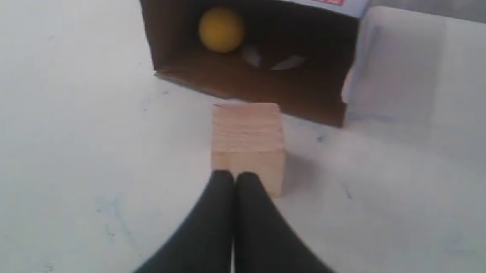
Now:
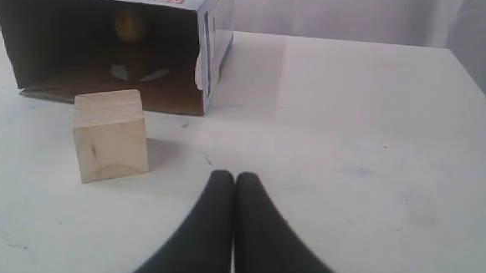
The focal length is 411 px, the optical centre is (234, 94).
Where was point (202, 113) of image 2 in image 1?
[340, 125]
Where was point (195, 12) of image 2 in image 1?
[357, 19]
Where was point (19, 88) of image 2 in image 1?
[155, 70]
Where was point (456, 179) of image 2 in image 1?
out of view
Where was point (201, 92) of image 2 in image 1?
[345, 105]
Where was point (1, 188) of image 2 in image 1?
[138, 190]
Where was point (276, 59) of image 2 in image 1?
[433, 54]
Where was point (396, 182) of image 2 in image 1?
out of view
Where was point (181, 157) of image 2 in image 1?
[317, 183]
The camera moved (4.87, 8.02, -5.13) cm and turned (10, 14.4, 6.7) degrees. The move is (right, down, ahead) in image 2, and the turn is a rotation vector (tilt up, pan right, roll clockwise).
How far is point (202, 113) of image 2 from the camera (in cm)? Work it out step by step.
In image 1: (340, 125)
Lens distortion: small
Without the rotation = (340, 125) rotated by (-10, -14.4, -6.7) degrees = (243, 190)
Parallax in y = 190 - 113 = 77 px
Pixels from centre = 190 - 94 = 96 px
Depth = (focal length × move down - pixels from centre × move ahead) / parallax = (411 × 8.02 - 96 × (-5.13)) / 77 = (3296.22 - (-492.48)) / 77 = 3788.7 / 77 = 49.2 cm
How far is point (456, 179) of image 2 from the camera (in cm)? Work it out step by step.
In image 1: out of view, so can't triangulate
Depth ≈ 40.8 cm
